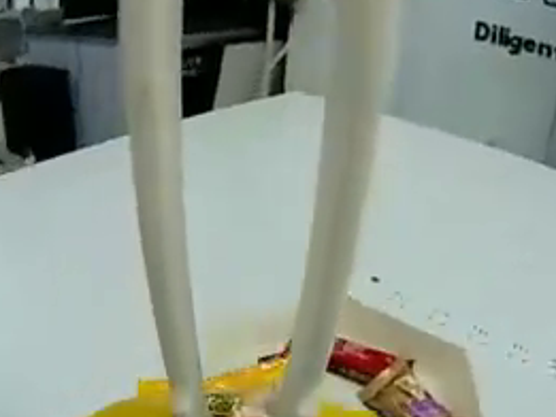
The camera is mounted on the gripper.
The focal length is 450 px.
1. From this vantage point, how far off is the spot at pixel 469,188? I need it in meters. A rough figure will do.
0.66 m.
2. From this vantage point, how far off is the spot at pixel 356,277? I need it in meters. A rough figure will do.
0.44 m.
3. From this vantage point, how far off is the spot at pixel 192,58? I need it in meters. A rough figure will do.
2.23 m.
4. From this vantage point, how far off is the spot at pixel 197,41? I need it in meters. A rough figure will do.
2.19 m.
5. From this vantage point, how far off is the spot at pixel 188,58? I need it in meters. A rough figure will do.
2.20 m.
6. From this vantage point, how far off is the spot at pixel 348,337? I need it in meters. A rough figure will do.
0.35 m.
